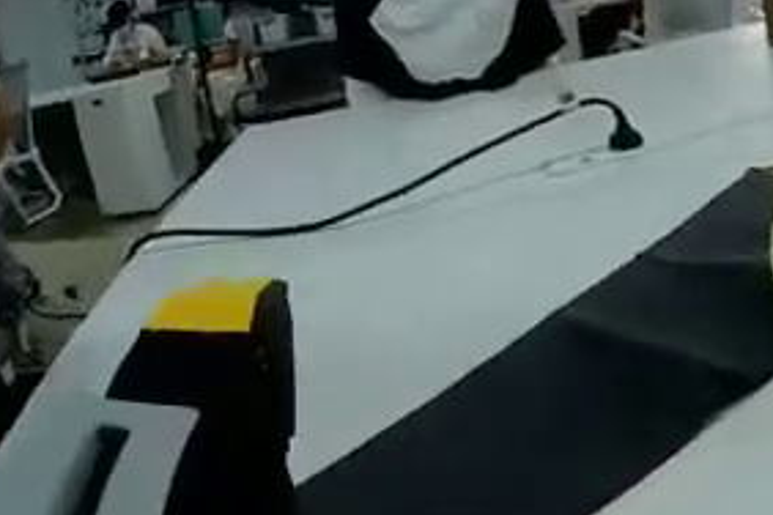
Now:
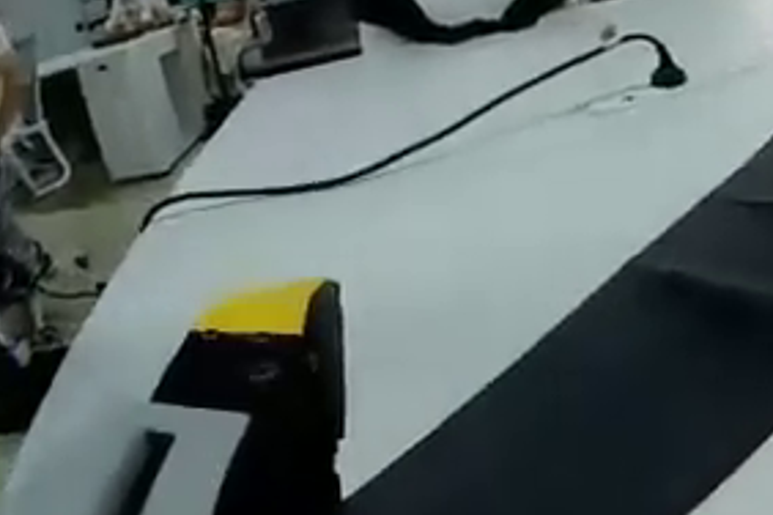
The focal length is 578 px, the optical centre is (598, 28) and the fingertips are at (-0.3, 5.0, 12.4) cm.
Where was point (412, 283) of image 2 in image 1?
[366, 321]
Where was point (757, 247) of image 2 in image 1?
[675, 306]
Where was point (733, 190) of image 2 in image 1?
[662, 250]
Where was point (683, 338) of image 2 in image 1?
[596, 385]
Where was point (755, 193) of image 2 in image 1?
[682, 254]
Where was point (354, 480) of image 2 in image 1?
[301, 477]
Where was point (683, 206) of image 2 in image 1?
[614, 264]
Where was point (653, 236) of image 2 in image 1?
[581, 290]
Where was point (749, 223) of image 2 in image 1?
[671, 282]
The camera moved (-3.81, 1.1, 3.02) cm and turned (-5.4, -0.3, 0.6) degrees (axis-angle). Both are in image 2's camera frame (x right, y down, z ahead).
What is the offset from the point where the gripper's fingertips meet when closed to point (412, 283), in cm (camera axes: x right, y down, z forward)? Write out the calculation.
Match in image 1: (366, 321)
Lens distortion: too large to triangulate
Estimated depth ≈ 30.0 cm
Right of the camera ≈ -10.8 cm
Down from the camera ≈ 14.9 cm
Offset = (right, down, depth) − fingertips = (-10.8, 14.9, 30.0) − (-0.3, 5.0, 12.4) = (-10.5, 9.9, 17.6) cm
If I closed now, would that point be between the fingertips? no
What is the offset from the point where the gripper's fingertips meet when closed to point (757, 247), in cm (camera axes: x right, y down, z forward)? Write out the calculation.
Match in image 1: (675, 306)
Lens distortion: too large to triangulate
Estimated depth ≈ 28.4 cm
Right of the camera ≈ 8.5 cm
Down from the camera ≈ 11.7 cm
Offset = (right, down, depth) − fingertips = (8.5, 11.7, 28.4) − (-0.3, 5.0, 12.4) = (8.8, 6.7, 16.0) cm
If I closed now, would that point be between the fingertips? no
